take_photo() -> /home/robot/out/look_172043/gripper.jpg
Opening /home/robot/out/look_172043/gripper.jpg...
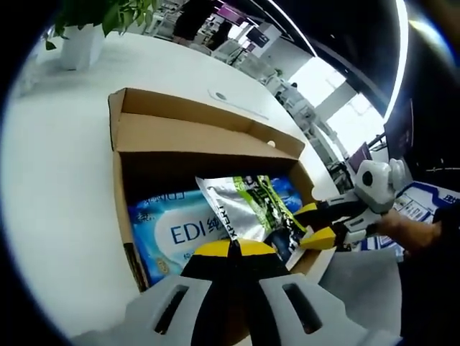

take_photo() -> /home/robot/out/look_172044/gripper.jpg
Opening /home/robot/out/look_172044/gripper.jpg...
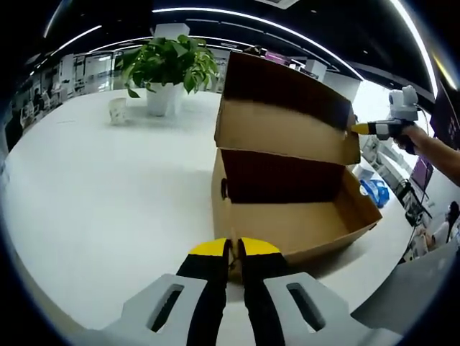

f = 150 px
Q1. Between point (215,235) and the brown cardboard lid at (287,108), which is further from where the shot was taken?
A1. The brown cardboard lid at (287,108) lies farther out.

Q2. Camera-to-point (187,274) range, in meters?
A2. 0.064 meters, roughly.

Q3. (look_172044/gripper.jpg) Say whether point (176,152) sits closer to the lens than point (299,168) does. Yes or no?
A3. No.

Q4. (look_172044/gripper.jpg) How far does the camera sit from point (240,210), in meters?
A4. Estimated at 0.237 meters.

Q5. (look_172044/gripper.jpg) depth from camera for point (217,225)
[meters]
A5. That's 0.178 meters.

